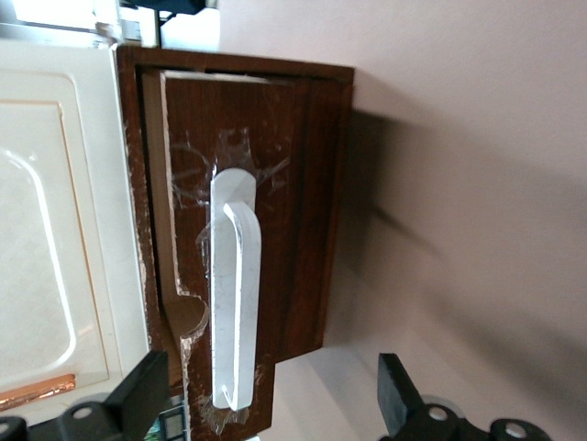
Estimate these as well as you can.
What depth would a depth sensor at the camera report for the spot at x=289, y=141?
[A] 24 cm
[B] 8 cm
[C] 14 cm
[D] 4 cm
[A]
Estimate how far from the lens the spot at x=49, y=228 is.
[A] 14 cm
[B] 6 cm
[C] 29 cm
[C]
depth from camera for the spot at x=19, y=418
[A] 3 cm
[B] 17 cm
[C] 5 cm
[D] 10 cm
[D]
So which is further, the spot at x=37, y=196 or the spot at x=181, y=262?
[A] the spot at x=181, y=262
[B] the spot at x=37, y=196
[B]
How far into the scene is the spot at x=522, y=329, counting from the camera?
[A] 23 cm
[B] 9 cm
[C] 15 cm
[A]
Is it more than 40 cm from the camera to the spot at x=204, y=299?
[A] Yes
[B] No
[B]
